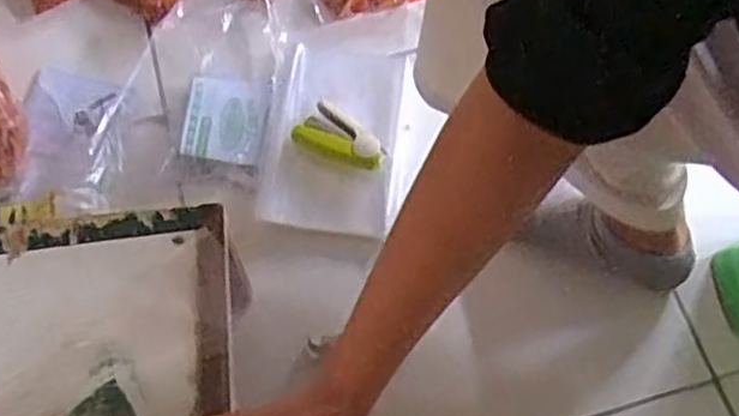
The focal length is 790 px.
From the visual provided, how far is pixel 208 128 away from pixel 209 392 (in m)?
0.33

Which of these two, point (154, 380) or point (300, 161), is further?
point (300, 161)

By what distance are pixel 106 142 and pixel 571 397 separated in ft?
1.59

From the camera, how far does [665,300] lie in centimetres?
67.7

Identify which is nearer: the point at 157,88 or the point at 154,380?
the point at 154,380

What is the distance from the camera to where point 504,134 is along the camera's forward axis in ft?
1.27

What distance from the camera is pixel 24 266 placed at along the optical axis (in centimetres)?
52.8

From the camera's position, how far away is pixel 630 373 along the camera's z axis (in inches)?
25.99

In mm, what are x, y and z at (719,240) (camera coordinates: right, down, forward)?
(312, 29, 699)

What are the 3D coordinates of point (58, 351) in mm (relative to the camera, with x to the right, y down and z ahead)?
(-195, 90, 495)

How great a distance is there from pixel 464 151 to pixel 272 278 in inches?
13.23

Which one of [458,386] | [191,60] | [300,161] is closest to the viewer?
[458,386]

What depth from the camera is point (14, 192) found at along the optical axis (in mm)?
738

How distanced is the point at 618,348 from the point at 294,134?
13.54 inches

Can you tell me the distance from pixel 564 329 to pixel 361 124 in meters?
0.27

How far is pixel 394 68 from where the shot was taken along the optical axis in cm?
79.3

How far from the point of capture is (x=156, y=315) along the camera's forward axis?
50.8 cm

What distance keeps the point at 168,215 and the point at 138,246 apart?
30 mm

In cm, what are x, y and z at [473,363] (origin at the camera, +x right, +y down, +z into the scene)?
(8.8, 13.2, 66.4)

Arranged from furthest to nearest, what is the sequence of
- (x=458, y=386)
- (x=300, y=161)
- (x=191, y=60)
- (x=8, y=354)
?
1. (x=191, y=60)
2. (x=300, y=161)
3. (x=458, y=386)
4. (x=8, y=354)

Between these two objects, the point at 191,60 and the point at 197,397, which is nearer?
the point at 197,397

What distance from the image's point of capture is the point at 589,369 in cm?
66.5

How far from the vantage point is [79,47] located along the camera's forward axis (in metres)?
0.82
